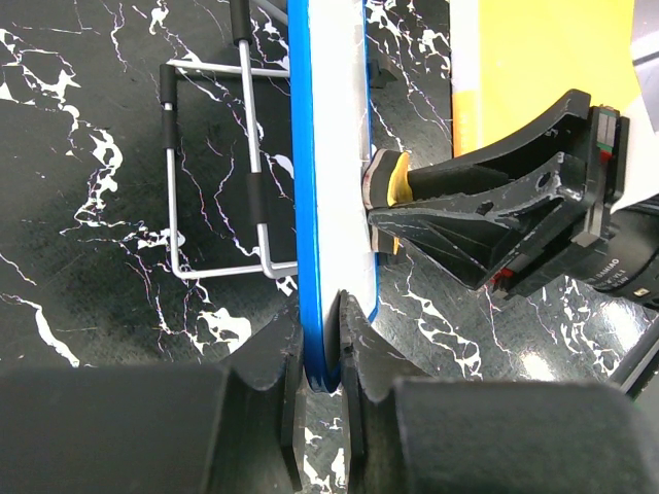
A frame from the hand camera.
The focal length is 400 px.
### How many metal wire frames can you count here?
Just one.

### How far is the eraser at pixel (388, 177) located from the spot at pixel (138, 292)?
7.3 in

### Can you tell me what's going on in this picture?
Above a black marble-patterned surface, one gripper holds a white board with a blue edge while another black robot gripper presses a small pad with a yellow part against it, with a wire frame and a yellow item nearby.

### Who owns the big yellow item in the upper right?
Can't tell from the photo.

### So is the spot at pixel (592, 179) further from the camera than 15 in, would you say? Return a boolean.
false

### At what distance from the camera does the spot at pixel (127, 183) appear?
10.8 in

### i need the depth for the eraser at pixel (388, 177)
9.0 in

